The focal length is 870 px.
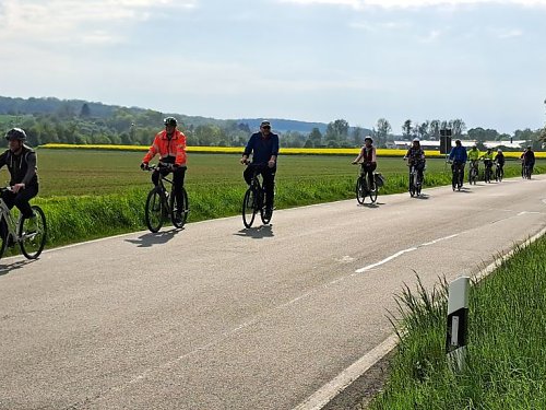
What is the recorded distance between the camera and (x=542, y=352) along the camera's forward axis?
18.1 ft

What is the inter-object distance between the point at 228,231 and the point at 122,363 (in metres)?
9.47

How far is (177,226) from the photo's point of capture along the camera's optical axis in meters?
16.0

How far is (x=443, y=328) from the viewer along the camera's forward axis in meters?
6.41

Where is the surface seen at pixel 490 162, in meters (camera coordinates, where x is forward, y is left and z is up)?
(45.34, -11.19, 2.19)

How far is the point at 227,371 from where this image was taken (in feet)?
20.3

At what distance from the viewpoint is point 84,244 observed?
13409mm

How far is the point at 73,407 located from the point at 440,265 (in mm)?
7339

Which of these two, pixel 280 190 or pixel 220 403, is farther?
pixel 280 190

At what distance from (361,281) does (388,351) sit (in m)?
3.42

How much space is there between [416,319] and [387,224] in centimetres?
1066

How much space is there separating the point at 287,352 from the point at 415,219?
1251cm

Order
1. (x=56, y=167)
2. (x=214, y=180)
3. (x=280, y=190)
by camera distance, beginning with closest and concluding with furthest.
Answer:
(x=280, y=190), (x=214, y=180), (x=56, y=167)

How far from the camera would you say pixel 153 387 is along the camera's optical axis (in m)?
5.71

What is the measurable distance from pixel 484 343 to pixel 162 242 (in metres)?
8.61

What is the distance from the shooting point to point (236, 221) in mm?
17875

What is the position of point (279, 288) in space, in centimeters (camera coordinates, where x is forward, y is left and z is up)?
(966, -7, -92)

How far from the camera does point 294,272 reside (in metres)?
10.8

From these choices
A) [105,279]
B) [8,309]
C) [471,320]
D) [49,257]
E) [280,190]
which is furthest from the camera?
[280,190]

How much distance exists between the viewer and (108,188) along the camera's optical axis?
40.0 m

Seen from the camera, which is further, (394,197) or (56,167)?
(56,167)

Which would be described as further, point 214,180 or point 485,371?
point 214,180

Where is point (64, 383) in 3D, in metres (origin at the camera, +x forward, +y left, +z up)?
(5.75, 1.38, -1.18)
